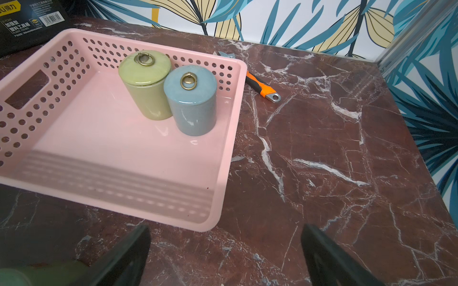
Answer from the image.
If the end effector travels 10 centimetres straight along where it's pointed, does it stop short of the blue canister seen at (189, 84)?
yep
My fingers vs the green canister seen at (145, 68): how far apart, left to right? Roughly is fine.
12 centimetres left
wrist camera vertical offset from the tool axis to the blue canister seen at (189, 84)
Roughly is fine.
5 centimetres up
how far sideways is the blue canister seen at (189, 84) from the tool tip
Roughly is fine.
5 centimetres left
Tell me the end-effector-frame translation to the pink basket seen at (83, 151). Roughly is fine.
24 centimetres left, then 5 centimetres down, then 17 centimetres forward
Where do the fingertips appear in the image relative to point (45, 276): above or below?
above
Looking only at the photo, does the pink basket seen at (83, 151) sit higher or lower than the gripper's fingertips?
higher
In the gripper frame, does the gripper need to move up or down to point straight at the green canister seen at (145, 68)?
up
